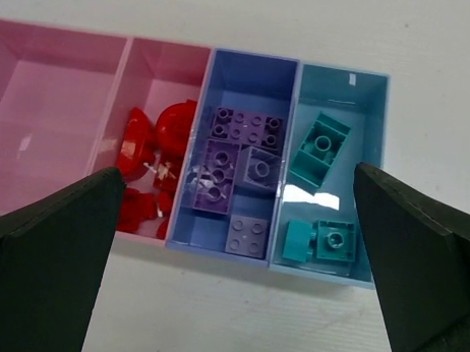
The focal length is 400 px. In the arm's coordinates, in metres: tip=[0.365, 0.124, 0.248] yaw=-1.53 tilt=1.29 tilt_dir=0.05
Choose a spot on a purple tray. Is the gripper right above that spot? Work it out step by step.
Purple tray: at (251, 83)
Going straight down, the gripper lands at: (254, 242)
Offset right in the image ≈ -0.001 m
Offset up in the image ≈ 0.143 m
Image right, in the arm's axes = (cos(yaw), sin(yaw)) = (cos(-1.53), sin(-1.53)) = (0.041, -0.999)
Image up, in the arm's axes = (-sin(yaw), cos(yaw)) = (0.999, 0.041)
Move = offset right · image right + offset up · image up = -0.001 · (0.041, -0.999) + 0.143 · (0.999, 0.041) = (0.143, 0.007) m
Target = tip + move = (0.365, 0.124) + (0.143, 0.007) = (0.508, 0.131) m
Length of the move = √(0.143² + 0.007²) = 0.143 m
Lined up (within 0.02 m)? 0.143 ≥ 0.02, so no
